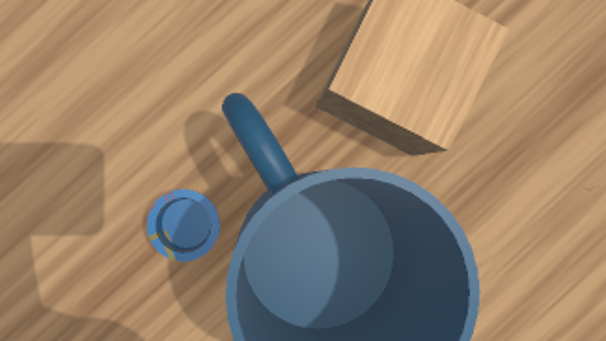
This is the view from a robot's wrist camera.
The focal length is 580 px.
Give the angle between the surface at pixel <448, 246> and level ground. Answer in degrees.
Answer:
90
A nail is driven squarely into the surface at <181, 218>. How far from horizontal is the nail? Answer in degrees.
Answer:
90
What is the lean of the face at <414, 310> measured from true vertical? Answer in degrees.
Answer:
0
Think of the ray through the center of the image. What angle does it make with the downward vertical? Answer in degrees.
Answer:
5
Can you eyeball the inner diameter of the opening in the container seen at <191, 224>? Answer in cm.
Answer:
2.4
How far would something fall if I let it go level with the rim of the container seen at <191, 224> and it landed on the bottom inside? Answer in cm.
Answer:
1.1
